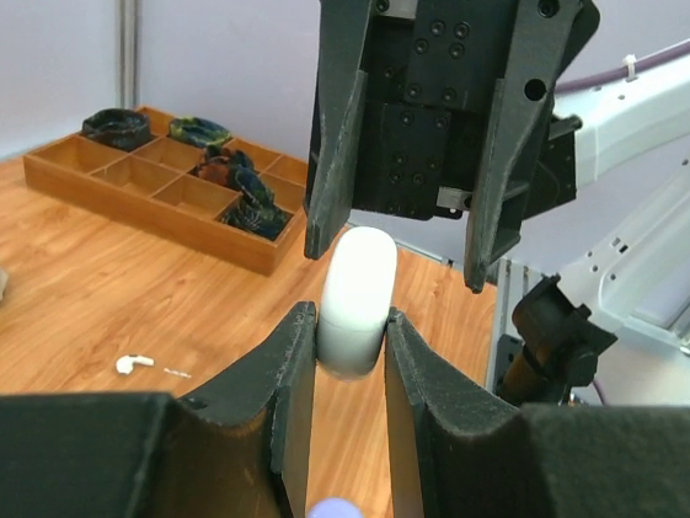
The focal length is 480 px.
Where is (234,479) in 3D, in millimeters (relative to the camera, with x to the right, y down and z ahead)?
(-12, 24, 53)

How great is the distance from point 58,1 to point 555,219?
0.809m

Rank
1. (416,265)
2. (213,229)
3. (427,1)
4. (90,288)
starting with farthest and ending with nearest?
(416,265)
(213,229)
(90,288)
(427,1)

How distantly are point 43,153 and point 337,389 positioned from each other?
493 millimetres

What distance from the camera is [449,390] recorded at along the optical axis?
83mm

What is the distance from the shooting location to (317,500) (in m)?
0.394

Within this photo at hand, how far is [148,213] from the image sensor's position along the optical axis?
1.987 feet

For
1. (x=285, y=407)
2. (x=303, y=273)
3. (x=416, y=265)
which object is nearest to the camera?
(x=285, y=407)

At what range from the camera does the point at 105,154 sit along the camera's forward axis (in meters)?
0.670

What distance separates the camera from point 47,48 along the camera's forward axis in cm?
69.9

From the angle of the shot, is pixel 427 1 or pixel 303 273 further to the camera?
pixel 303 273

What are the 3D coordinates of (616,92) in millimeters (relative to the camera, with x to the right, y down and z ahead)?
(184, -112, 318)

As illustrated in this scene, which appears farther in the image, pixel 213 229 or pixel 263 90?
pixel 263 90

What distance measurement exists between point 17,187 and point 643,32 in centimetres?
83.4

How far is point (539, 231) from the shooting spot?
2.536 ft

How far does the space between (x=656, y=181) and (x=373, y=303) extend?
2.358 ft

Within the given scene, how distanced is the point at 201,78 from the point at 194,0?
4.73 inches

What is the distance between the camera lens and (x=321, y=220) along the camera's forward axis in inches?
6.10

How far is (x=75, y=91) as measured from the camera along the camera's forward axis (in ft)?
2.554

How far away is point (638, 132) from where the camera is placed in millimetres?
322

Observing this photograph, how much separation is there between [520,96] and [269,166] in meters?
0.618

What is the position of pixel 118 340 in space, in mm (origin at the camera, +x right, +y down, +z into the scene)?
(-222, 80, 473)

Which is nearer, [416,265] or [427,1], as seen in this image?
[427,1]
